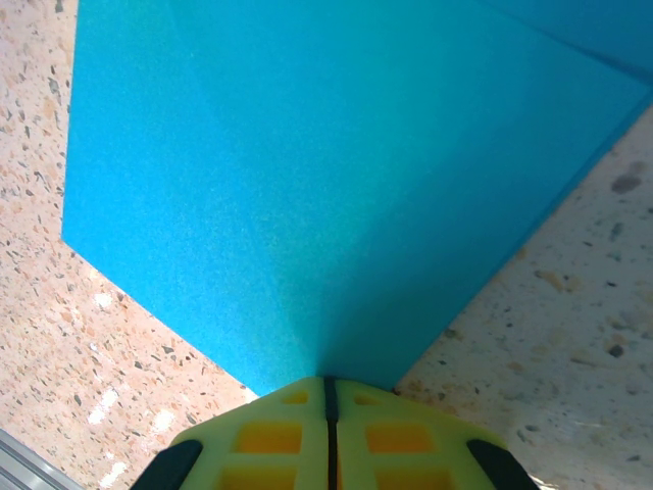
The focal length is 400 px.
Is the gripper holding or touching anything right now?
The tips of its closed jaws appear to be at the edge of a flat blue sheet-like item, but I can't tell whether they are gripping it.
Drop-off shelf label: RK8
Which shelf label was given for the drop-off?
The drop-off shelf label is RK8.
How much distance separates the camera from the spot seen at <337, 184>? Give it in inches.
2.8
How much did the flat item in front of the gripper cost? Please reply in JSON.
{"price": null, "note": "The price can't be told from the photo."}
Find the distance between the spot at <483, 319> and the camera. Give it in inches.
2.8
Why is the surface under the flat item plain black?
It isn't plain black; it's a pale, speckled surface.
